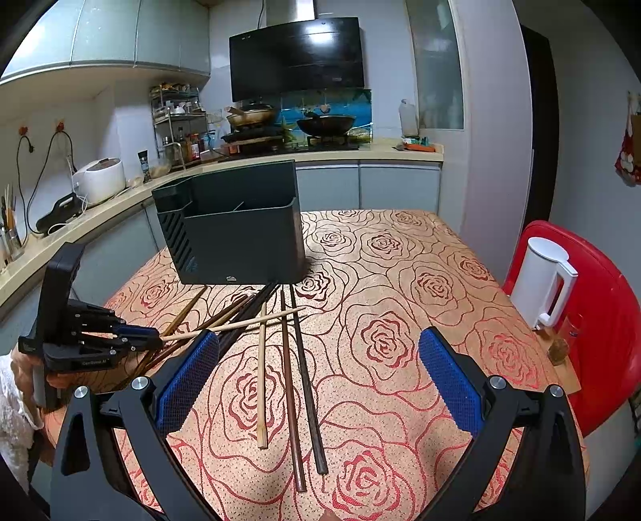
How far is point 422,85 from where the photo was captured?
107.1cm

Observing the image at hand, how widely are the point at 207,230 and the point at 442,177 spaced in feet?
3.356

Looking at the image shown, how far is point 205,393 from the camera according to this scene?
0.196 m

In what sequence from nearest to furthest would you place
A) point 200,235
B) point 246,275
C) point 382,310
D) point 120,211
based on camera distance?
1. point 382,310
2. point 200,235
3. point 246,275
4. point 120,211

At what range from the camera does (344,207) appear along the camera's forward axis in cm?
113.9

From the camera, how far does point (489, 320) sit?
0.244m

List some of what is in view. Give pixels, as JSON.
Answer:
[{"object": "red chair", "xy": [601, 321]}, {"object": "white kettle", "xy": [541, 281]}]

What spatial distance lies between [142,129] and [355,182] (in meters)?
1.267

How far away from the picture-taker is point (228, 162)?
111.2 centimetres

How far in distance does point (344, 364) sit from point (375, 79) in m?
1.639

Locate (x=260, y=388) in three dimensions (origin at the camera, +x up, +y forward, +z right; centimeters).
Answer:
(-11.4, 19.8, -5.2)

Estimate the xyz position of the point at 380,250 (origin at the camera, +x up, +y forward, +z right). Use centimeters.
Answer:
(2.2, 41.6, 10.6)

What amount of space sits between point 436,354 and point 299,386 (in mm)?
152

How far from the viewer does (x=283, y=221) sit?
0.301 meters

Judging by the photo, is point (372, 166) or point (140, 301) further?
point (372, 166)

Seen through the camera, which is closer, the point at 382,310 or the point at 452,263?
the point at 382,310

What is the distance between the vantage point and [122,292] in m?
0.355

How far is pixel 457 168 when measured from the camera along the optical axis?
792 mm
